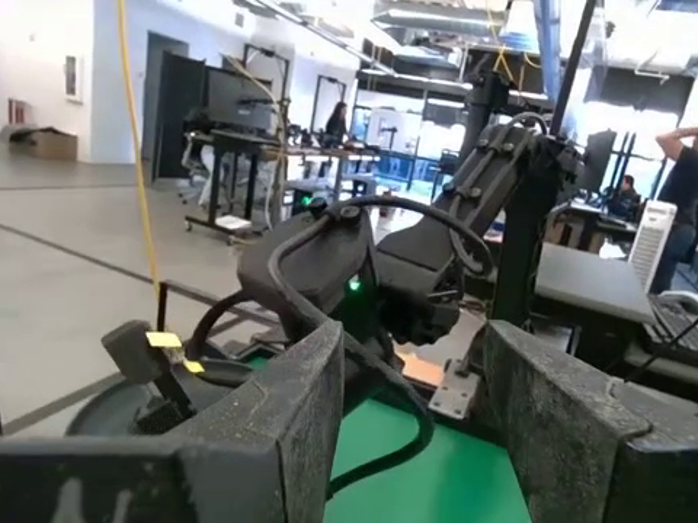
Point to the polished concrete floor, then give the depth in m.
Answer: (34, 262), 2.96 m
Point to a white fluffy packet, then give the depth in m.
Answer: not found
